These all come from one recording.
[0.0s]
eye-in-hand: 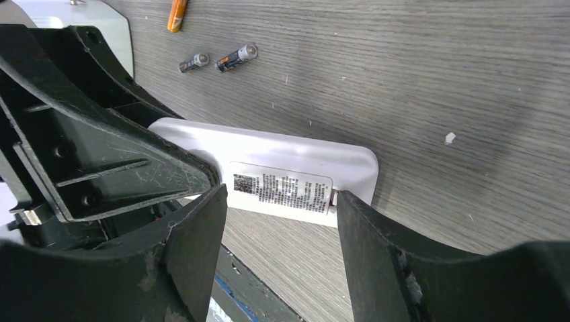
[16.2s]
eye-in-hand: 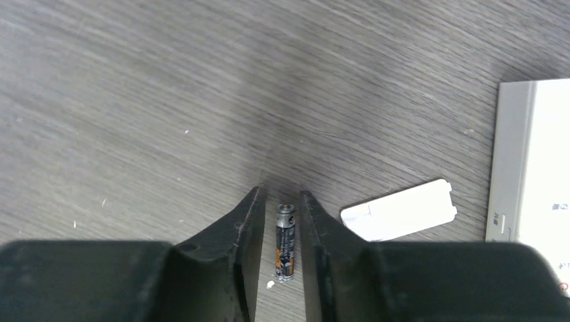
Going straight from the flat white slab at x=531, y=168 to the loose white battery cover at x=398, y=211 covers 59 millimeters.
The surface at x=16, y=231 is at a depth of 162 millimeters.
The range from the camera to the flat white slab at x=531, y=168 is 122 millimeters.
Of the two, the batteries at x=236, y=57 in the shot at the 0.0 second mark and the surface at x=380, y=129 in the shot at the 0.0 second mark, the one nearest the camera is the surface at x=380, y=129 in the shot at the 0.0 second mark.
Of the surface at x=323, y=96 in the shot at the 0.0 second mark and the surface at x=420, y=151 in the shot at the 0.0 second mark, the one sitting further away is the surface at x=323, y=96 in the shot at the 0.0 second mark.
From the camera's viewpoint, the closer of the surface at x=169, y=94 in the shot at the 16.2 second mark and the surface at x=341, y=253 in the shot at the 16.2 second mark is the surface at x=341, y=253 in the shot at the 16.2 second mark.
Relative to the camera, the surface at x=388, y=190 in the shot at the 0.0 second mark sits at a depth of 157 millimeters.
